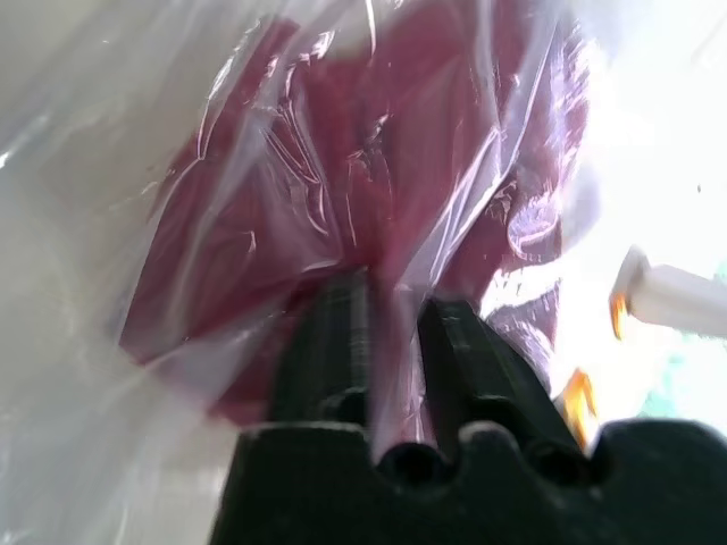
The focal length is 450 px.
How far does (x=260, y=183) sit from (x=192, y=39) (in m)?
0.039

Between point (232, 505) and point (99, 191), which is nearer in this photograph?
point (232, 505)

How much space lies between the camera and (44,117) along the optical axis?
0.320ft

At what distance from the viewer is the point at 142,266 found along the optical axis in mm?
108

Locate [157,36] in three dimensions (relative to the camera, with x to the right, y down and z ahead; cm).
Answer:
(-4.7, -5.5, 10.4)

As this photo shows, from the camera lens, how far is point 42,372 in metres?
0.108

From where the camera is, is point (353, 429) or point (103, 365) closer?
point (353, 429)

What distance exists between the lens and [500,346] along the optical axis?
0.077 m

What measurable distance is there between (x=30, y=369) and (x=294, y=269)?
0.070 metres

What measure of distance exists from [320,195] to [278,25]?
44 mm

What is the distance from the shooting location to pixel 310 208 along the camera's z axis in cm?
10.3

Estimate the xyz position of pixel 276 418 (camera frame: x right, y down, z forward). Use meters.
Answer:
(-0.014, 0.025, 0.075)

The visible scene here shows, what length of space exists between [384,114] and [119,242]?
0.233ft

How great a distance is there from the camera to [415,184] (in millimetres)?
104

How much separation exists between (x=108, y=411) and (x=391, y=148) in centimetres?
9.9

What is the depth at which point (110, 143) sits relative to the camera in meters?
0.104

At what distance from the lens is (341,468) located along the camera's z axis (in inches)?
2.20

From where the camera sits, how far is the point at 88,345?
0.110 m

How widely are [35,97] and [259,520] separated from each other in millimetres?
100

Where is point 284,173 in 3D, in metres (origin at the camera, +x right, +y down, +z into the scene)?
(-0.017, -0.023, 0.103)

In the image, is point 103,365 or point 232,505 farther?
point 103,365
